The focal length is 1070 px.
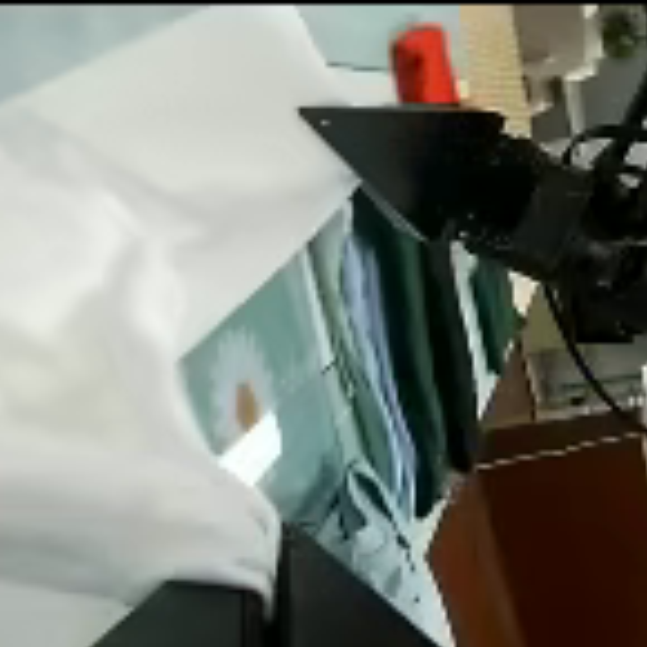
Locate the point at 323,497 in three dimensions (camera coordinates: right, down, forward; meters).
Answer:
(0.000, 0.144, 0.884)

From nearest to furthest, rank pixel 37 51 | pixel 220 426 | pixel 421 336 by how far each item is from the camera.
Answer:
pixel 37 51 → pixel 220 426 → pixel 421 336

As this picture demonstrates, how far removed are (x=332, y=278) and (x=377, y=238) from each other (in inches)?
3.15

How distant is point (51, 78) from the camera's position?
0.567 meters

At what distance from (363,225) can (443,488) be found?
0.926ft

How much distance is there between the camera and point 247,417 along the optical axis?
0.767 m

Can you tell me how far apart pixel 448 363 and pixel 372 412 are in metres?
0.180

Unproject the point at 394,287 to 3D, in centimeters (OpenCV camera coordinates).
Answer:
(6.8, -3.4, 102.7)

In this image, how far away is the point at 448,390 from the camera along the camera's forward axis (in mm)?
1149

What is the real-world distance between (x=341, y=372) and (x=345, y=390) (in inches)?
0.70

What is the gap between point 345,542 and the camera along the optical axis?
863mm

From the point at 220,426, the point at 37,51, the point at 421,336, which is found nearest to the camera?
the point at 37,51

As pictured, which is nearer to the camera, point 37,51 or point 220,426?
point 37,51

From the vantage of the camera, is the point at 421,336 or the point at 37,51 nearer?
the point at 37,51

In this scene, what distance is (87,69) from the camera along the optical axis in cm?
59.7

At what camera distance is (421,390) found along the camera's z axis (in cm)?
106.1

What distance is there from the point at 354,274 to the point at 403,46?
538mm

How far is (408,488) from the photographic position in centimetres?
101.7

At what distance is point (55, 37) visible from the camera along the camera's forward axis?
578 mm

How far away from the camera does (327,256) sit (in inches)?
36.91

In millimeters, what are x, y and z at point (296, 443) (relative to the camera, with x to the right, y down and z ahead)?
(-21, 96, 851)

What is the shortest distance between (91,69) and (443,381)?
635 millimetres
